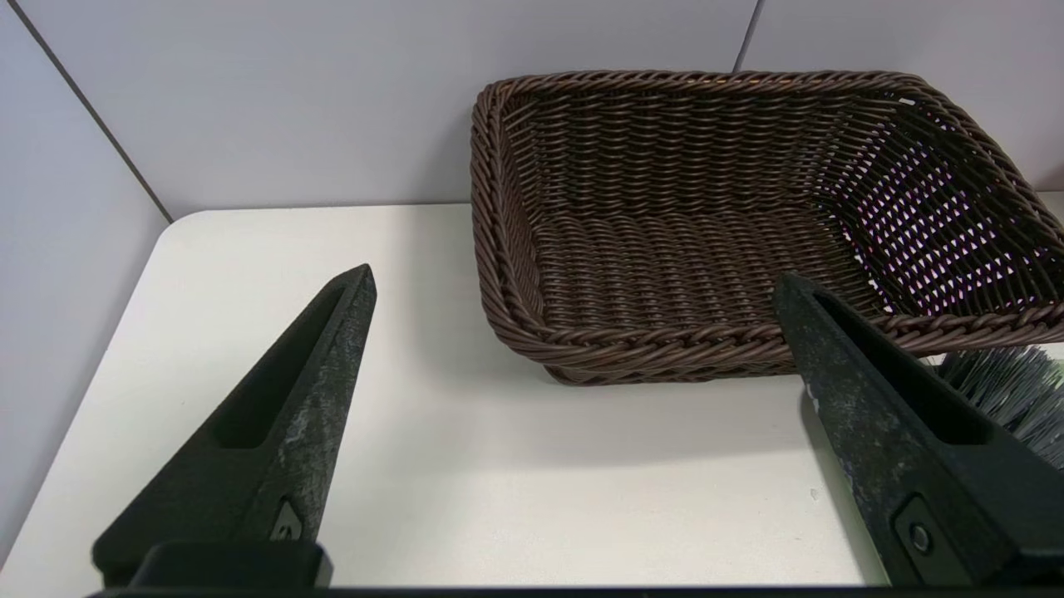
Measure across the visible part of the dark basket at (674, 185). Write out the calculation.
True size ≈ 30.1 cm
Opposite edges: (474, 232), (1048, 212)
Apparent size = sqrt((1048 - 474)^2 + (232 - 212)^2) = 574 px
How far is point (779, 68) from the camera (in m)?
0.339
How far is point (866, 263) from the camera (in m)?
0.365
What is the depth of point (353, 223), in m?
0.399
